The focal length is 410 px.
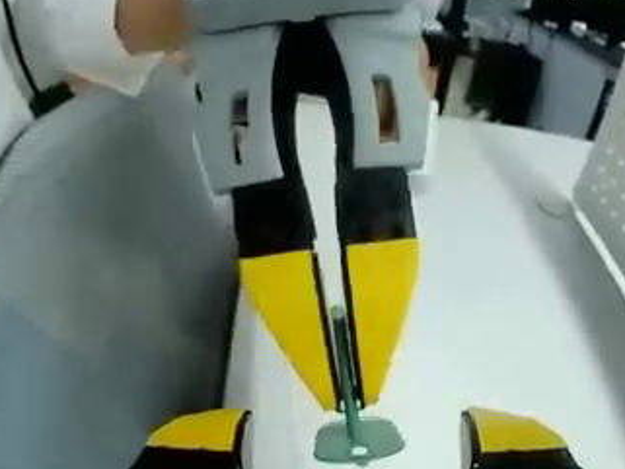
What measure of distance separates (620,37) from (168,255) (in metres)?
2.957

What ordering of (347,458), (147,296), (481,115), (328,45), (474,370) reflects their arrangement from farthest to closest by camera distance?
(481,115)
(474,370)
(147,296)
(328,45)
(347,458)

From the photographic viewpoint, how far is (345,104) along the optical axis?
12.9 centimetres

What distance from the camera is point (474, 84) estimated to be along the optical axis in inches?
100.89

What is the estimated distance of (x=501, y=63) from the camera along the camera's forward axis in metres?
2.267

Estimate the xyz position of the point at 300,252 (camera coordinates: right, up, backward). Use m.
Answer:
(-0.003, -0.005, -0.113)

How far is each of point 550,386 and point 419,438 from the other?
11.7 centimetres

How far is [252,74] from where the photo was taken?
0.127m

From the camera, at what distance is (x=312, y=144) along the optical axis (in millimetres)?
524

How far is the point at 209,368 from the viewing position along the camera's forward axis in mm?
283

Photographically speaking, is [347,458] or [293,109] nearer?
[347,458]

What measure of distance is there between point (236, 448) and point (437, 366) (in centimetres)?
22.7

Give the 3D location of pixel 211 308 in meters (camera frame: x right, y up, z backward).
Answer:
(-0.078, -0.057, -0.308)

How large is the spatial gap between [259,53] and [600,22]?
113.39 inches

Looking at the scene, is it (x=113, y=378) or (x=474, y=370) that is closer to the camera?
(x=113, y=378)

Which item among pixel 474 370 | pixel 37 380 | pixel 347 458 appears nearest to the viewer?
pixel 347 458

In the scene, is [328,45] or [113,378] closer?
[328,45]

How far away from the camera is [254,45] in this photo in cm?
12.9

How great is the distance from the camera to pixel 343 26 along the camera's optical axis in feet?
0.421

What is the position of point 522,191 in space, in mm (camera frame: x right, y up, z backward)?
(266, 54, -475)

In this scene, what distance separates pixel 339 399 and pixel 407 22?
124mm

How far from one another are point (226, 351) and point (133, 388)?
10.6 centimetres

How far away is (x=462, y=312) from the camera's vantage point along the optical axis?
0.323 metres
